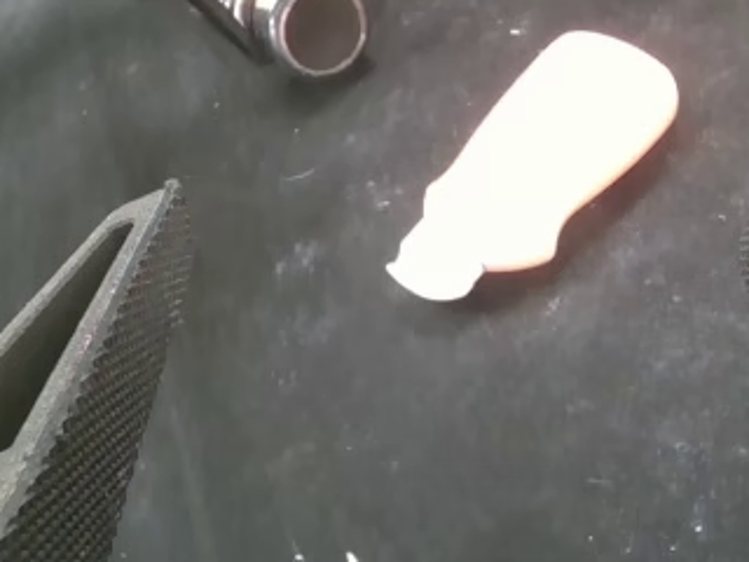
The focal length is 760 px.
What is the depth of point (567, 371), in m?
0.245
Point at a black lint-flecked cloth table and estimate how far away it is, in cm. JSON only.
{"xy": [605, 504], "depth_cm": 22.0}
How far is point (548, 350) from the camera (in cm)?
25.2
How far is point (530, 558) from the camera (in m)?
0.219
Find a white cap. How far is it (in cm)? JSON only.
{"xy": [436, 265], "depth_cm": 26.1}
